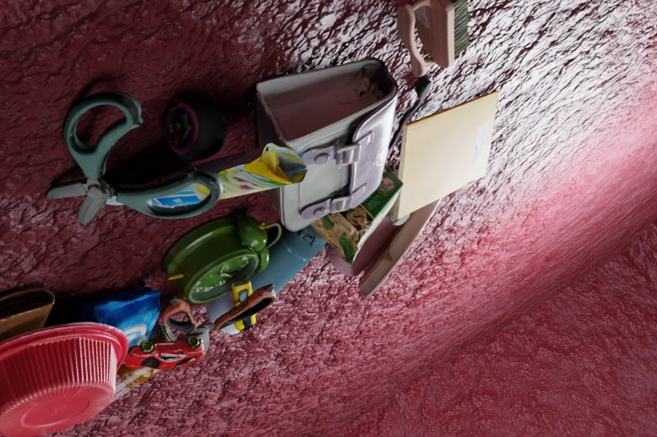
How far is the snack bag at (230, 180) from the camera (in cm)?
76.2
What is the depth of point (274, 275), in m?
1.073
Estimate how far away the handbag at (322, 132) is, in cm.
85.6
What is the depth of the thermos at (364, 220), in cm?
118.6
